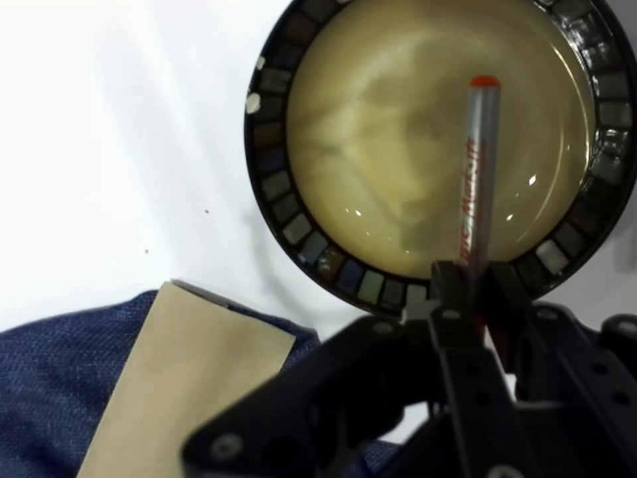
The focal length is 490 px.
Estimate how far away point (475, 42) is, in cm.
26.4
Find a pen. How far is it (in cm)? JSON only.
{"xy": [478, 172], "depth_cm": 16.1}
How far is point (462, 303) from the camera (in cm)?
13.6
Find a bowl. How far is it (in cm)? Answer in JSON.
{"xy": [377, 147], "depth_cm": 29.1}
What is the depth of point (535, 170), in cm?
28.6
